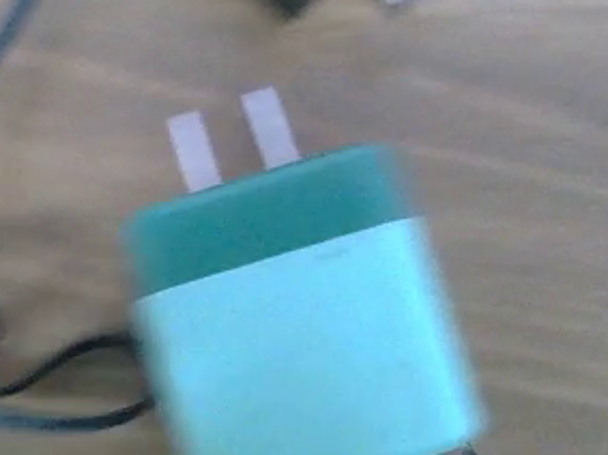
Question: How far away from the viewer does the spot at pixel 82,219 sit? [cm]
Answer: around 14.5 centimeters

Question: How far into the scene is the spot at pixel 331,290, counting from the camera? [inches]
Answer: around 4.6 inches

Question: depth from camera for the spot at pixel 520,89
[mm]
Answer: around 155 millimeters

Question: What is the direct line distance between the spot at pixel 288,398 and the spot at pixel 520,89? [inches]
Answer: around 2.9 inches

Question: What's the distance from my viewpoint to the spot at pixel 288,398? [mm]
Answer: around 114 millimeters

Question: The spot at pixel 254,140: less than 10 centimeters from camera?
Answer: nope

